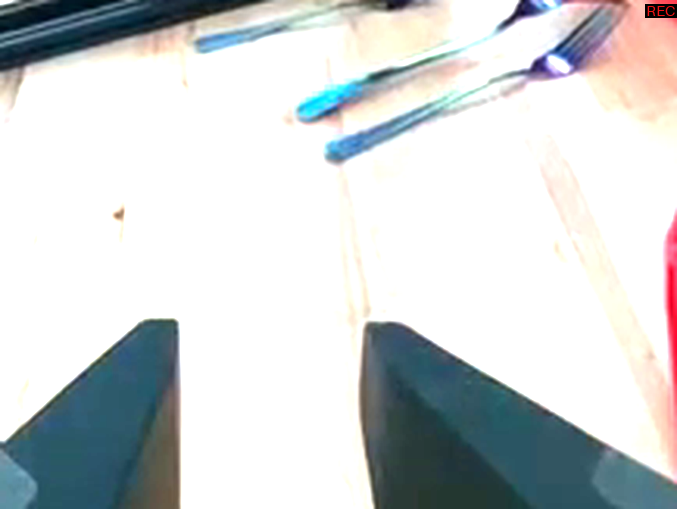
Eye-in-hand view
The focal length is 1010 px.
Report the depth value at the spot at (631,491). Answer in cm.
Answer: 7.4 cm.
